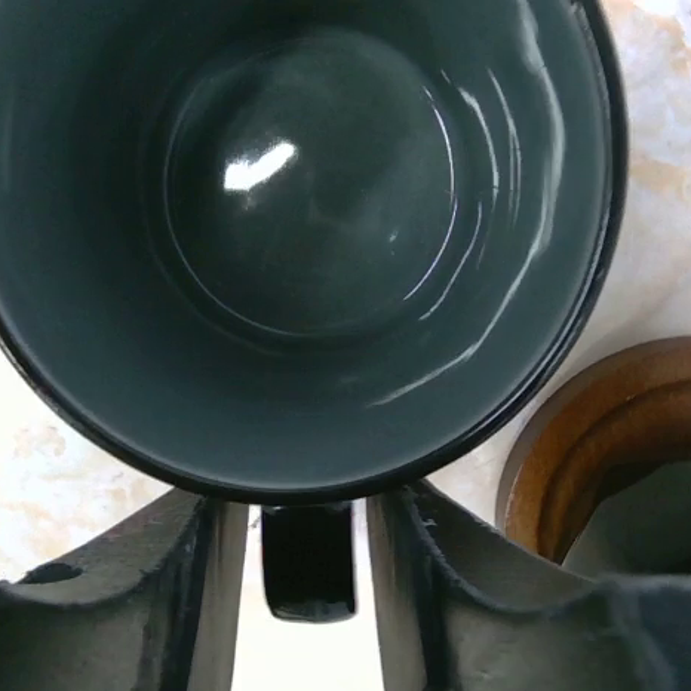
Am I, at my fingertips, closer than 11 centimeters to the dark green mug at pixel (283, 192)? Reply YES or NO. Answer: YES
